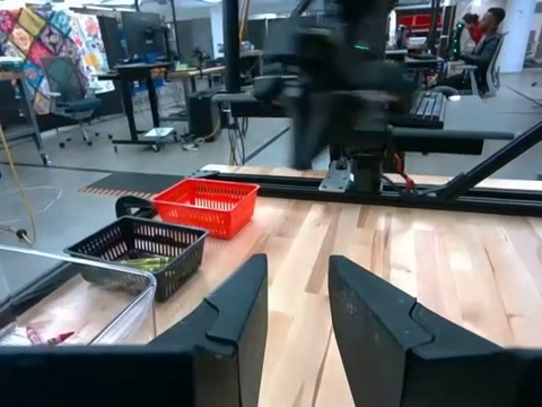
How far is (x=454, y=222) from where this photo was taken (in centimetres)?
59.4

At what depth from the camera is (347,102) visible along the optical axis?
1.132 ft

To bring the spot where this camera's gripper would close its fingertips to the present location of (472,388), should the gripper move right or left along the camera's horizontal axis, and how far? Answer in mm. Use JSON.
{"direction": "right", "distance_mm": 16}

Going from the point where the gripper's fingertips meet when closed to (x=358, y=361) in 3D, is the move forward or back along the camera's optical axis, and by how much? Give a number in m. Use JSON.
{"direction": "back", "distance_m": 0.028}

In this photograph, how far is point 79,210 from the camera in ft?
9.305

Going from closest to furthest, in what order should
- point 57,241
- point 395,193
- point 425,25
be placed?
point 395,193
point 57,241
point 425,25

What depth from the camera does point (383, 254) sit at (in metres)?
0.515

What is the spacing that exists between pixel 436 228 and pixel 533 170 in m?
3.105

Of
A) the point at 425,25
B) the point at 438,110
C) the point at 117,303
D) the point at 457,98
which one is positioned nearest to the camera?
the point at 117,303

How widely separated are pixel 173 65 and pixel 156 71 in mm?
267

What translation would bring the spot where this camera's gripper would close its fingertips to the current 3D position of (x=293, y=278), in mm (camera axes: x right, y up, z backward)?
(19, -77, -364)

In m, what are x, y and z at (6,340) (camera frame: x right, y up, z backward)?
(-0.286, -0.148, -0.385)

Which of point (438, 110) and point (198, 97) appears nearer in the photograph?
point (438, 110)

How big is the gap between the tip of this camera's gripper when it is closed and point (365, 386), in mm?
39

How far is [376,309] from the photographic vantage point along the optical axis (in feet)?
0.236

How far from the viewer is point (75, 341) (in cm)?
38.3

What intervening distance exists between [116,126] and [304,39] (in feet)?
18.105

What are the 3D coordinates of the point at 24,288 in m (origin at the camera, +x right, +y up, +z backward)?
(-0.296, -0.102, -0.430)

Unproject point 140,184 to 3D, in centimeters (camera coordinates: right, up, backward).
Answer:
(-118.4, 16.8, -329.8)

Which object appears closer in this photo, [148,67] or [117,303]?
[117,303]

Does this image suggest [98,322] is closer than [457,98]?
Yes

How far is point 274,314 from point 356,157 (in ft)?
1.190

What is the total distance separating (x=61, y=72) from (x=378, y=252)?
5.594 m

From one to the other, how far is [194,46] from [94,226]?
11.336ft

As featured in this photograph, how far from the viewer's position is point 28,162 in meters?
4.172

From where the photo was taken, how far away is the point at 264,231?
59.7 centimetres

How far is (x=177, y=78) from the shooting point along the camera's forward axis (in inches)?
181.10
